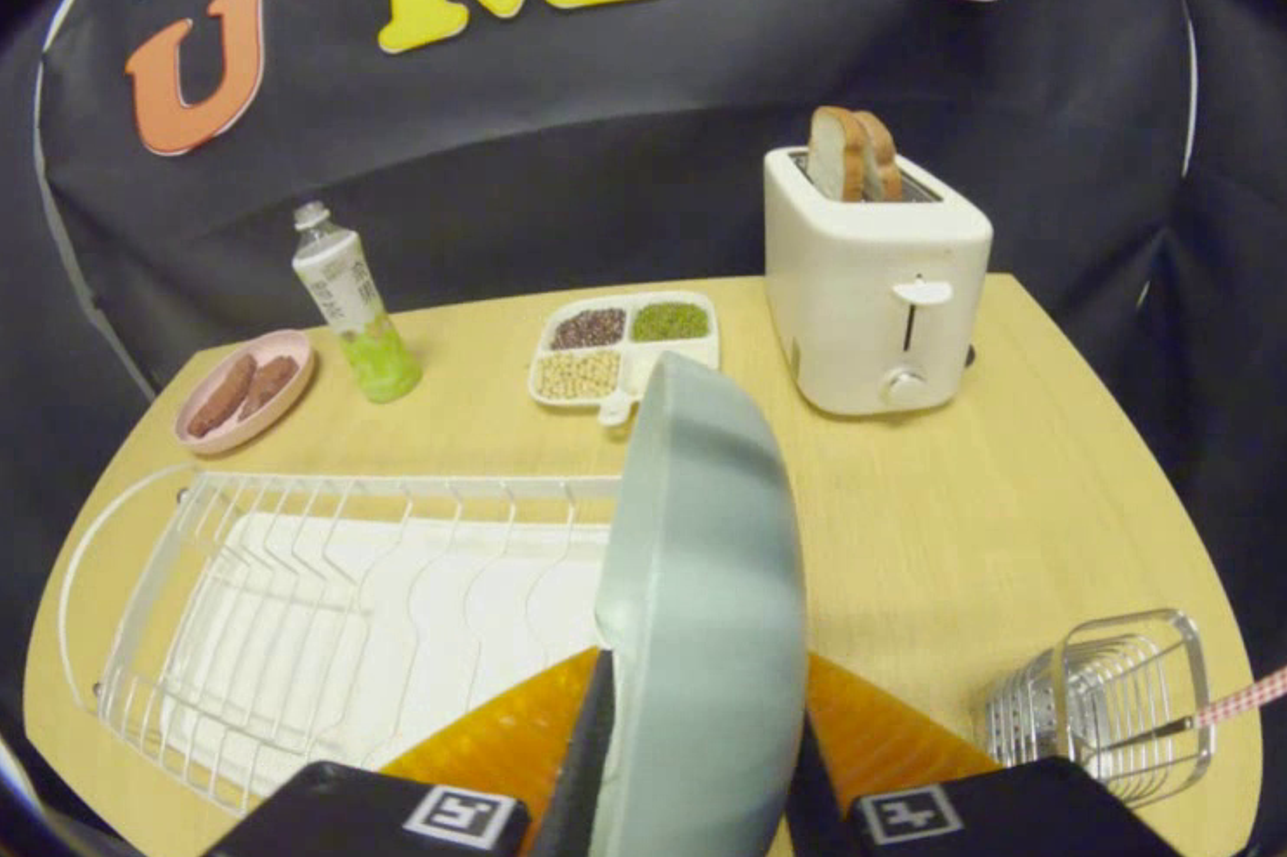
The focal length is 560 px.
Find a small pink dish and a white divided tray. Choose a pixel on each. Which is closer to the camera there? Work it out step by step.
Small pink dish: pixel (283, 344), depth ≈ 57.5 cm
White divided tray: pixel (637, 353), depth ≈ 48.6 cm
Comparison: 48.6 < 57.5
Answer: white divided tray
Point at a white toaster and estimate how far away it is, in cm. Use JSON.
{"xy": [876, 266], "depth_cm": 31.3}
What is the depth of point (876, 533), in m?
0.33
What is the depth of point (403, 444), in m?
0.44
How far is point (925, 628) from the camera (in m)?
0.28
